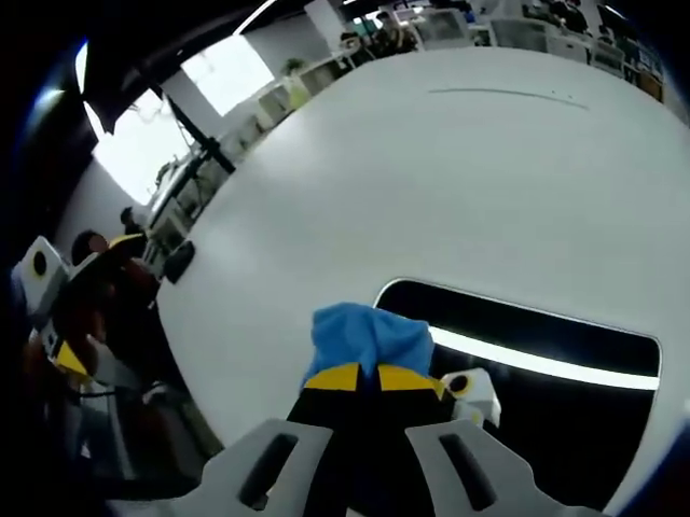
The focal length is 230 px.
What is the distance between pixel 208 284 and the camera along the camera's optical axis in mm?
271

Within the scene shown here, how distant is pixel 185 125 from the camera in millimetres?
510

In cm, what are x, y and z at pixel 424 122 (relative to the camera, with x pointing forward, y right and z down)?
(25.5, 9.2, -19.1)

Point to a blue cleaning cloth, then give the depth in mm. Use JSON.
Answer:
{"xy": [367, 337], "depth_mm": 118}

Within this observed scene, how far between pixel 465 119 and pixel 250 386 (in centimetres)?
38.1

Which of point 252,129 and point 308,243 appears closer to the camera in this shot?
point 308,243

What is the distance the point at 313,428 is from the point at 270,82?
5.68 metres

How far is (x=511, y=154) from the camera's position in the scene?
0.556 ft

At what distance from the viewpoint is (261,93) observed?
11.235ft

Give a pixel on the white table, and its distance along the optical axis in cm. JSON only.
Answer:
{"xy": [453, 183], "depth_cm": 18.1}

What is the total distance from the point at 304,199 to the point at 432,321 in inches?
8.11

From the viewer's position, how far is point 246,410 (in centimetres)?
15.0

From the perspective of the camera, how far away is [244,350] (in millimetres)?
185

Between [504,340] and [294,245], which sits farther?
[294,245]

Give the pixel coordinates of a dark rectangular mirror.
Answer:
(539, 366)

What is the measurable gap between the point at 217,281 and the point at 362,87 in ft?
1.85

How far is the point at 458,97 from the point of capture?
265 mm

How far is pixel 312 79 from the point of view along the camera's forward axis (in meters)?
2.82

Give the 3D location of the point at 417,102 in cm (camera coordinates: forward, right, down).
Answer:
(29.6, 10.1, -26.4)

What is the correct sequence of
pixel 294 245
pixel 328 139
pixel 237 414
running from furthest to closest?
pixel 328 139
pixel 294 245
pixel 237 414
